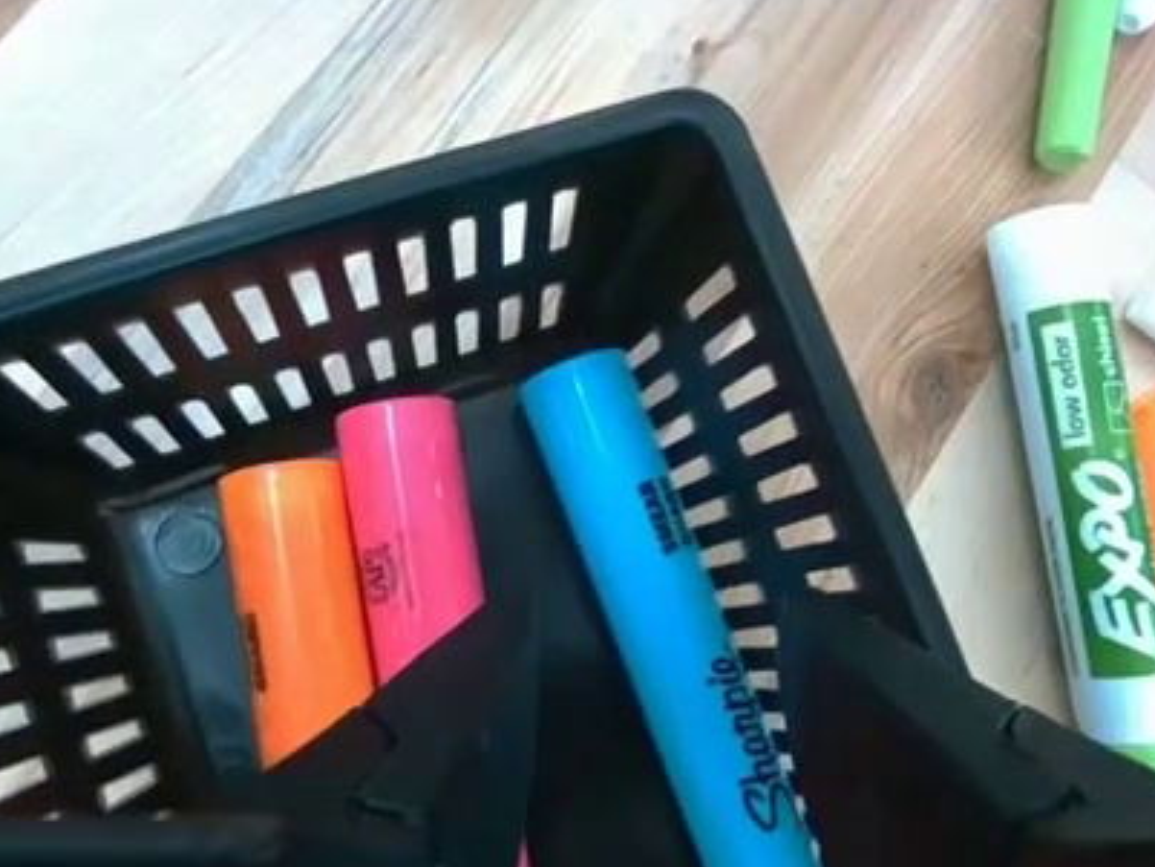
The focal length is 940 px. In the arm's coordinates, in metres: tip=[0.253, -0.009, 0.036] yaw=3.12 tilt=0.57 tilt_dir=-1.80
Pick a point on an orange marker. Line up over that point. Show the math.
Orange marker: pixel (280, 496)
Going straight down, the gripper lands at: (629, 642)
Error right in the image: about -0.049 m
Error up in the image: about 0.021 m
Image right, in the arm's axes = (cos(yaw), sin(yaw)) = (cos(3.12), sin(3.12)) = (-1.000, 0.022)
Image up, in the arm's axes = (-sin(yaw), cos(yaw)) = (-0.022, -1.000)
Move = error right * image right + error up * image up = -0.049 * (-1.000, 0.022) + 0.021 * (-0.022, -1.000) = (0.049, -0.022) m
New position = tip + move = (0.253, -0.009) + (0.049, -0.022) = (0.302, -0.031) m
Length of the move = sqrt(0.049^2 + (-0.022)^2) = 0.054 m
Lined up to begin with (within 0.02 m)? 0.054 >= 0.02, so no
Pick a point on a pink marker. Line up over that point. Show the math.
Pink marker: pixel (396, 433)
Going straight down, the gripper lands at: (629, 642)
Error right in the image: about -0.034 m
Error up in the image: about 0.030 m
Image right, in the arm's axes = (cos(yaw), sin(yaw)) = (cos(3.12), sin(3.12)) = (-1.000, 0.022)
Image up, in the arm's axes = (-sin(yaw), cos(yaw)) = (-0.022, -1.000)
Move = error right * image right + error up * image up = -0.034 * (-1.000, 0.022) + 0.030 * (-0.022, -1.000) = (0.033, -0.031) m
New position = tip + move = (0.253, -0.009) + (0.033, -0.031) = (0.286, -0.040) m
Length of the move = sqrt(0.033^2 + (-0.031)^2) = 0.045 m
Lined up to begin with (within 0.02 m)? 0.045 >= 0.02, so no
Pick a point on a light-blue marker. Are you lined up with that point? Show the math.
Light-blue marker: pixel (583, 407)
Going straight down, the gripper lands at: (629, 642)
Error right in the image: about -0.007 m
Error up in the image: about 0.034 m
Image right, in the arm's axes = (cos(yaw), sin(yaw)) = (cos(3.12), sin(3.12)) = (-1.000, 0.022)
Image up, in the arm's axes = (-sin(yaw), cos(yaw)) = (-0.022, -1.000)
Move = error right * image right + error up * image up = -0.007 * (-1.000, 0.022) + 0.034 * (-0.022, -1.000) = (0.006, -0.034) m
New position = tip + move = (0.253, -0.009) + (0.006, -0.034) = (0.259, -0.043) m
Length of the move = sqrt(0.006^2 + (-0.034)^2) = 0.035 m
Lined up (within 0.02 m)? 0.035 >= 0.02, so no
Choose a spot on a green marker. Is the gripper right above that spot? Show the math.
Green marker: pixel (1133, 692)
Going straight down, the gripper lands at: (629, 642)
Error right in the image: about 0.086 m
Error up in the image: about -0.007 m
Image right, in the arm's axes = (cos(yaw), sin(yaw)) = (cos(3.12), sin(3.12)) = (-1.000, 0.022)
Image up, in the arm's axes = (-sin(yaw), cos(yaw)) = (-0.022, -1.000)
Move = error right * image right + error up * image up = 0.086 * (-1.000, 0.022) + (-0.007) * (-0.022, -1.000) = (-0.086, 0.009) m
New position = tip + move = (0.253, -0.009) + (-0.086, 0.009) = (0.167, 0.000) m
Length of the move = sqrt((-0.086)^2 + 0.009^2) = 0.086 m
Lined up (within 0.02 m)? 0.086 >= 0.02, so no
